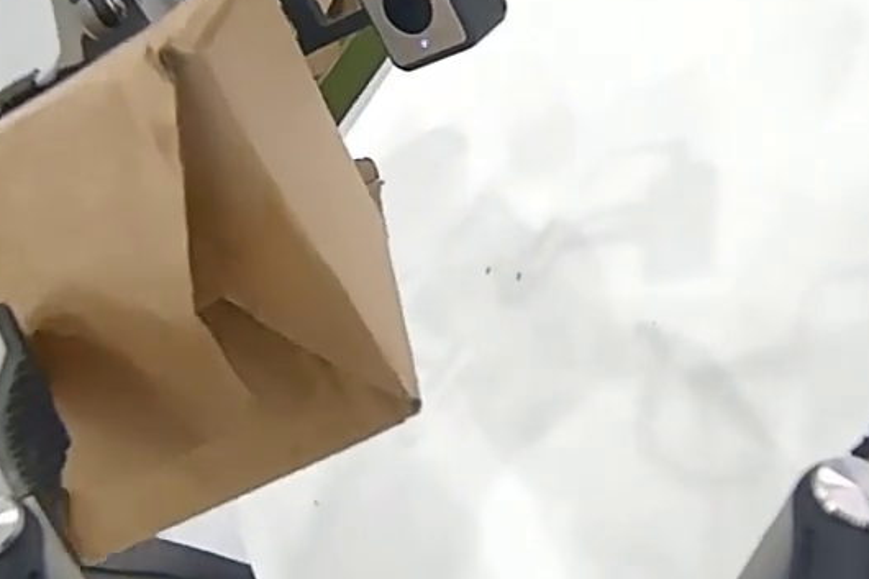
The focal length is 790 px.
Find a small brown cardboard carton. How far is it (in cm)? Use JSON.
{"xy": [179, 227], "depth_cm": 12.6}
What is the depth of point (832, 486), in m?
0.076
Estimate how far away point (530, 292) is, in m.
0.409
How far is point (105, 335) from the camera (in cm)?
13.5
